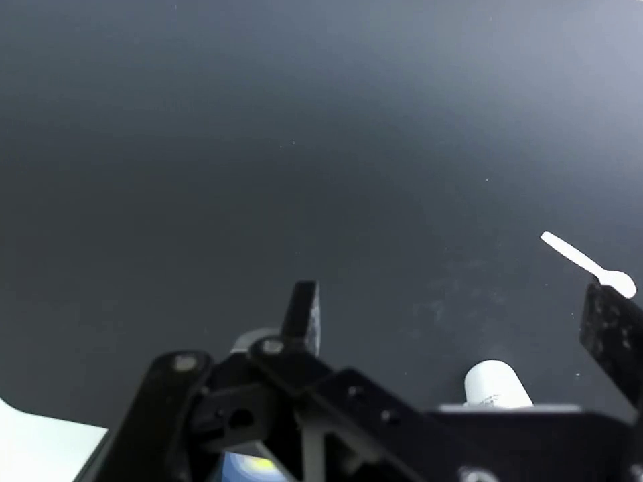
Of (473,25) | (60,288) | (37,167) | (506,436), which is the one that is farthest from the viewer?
(60,288)

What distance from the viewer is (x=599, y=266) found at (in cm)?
57.6

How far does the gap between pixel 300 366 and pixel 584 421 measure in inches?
2.29

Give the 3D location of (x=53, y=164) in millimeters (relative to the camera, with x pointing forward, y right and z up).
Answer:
(593, -306, 88)

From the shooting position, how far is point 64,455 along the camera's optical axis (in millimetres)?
1169

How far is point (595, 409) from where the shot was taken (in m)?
0.652

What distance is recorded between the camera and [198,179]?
1.914ft

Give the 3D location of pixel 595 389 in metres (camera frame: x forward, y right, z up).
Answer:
(0.640, 0.373, -0.202)

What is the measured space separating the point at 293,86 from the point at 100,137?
0.742ft

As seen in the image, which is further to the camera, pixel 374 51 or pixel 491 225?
pixel 491 225

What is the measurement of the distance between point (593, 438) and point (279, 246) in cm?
53.1

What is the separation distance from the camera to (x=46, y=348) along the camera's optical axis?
0.691m

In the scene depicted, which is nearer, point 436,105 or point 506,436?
point 506,436

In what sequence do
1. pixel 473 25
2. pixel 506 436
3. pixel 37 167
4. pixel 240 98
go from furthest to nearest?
1. pixel 37 167
2. pixel 240 98
3. pixel 473 25
4. pixel 506 436

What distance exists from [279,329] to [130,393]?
0.789 feet

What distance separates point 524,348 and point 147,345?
1.637ft

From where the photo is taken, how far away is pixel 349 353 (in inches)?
25.70

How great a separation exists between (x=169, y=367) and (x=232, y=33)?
484 millimetres

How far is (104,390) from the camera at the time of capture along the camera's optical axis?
2.326 ft

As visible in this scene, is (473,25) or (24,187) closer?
(473,25)

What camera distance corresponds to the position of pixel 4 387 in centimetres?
72.2

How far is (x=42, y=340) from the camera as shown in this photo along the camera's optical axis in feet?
2.250

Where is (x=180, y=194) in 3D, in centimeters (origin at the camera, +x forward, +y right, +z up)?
(59.3, -16.4, 5.5)
